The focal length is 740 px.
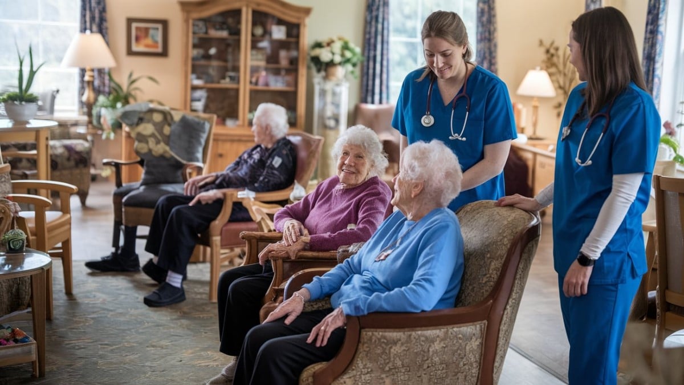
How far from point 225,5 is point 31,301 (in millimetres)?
4787

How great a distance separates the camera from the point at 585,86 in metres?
2.16

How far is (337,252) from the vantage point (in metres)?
2.89

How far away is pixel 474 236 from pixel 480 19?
20.1 ft

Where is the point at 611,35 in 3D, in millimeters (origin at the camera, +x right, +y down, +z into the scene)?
(735, -429, 2010)

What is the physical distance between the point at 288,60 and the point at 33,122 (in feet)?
10.6

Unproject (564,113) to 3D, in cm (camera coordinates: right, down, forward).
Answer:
(69, -24, 227)

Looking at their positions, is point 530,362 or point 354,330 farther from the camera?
point 530,362

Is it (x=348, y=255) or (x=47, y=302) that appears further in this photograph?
(x=47, y=302)

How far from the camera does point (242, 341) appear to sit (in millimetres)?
2879

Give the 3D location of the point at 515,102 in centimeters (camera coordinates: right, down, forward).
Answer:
(192, -99, 812)

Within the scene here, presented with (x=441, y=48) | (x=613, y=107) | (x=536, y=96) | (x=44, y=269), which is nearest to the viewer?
(x=613, y=107)

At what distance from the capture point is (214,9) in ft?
23.8

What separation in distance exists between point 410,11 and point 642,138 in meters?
6.51

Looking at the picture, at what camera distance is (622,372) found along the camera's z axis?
9.97 ft

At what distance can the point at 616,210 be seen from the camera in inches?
78.3

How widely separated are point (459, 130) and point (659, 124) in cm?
76

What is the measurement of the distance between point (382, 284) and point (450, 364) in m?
0.32

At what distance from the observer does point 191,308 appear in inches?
159

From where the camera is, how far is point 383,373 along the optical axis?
6.87 ft

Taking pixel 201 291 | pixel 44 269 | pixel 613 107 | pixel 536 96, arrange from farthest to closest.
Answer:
pixel 536 96, pixel 201 291, pixel 44 269, pixel 613 107

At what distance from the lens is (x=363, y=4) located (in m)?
8.02

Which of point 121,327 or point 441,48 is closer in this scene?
point 441,48
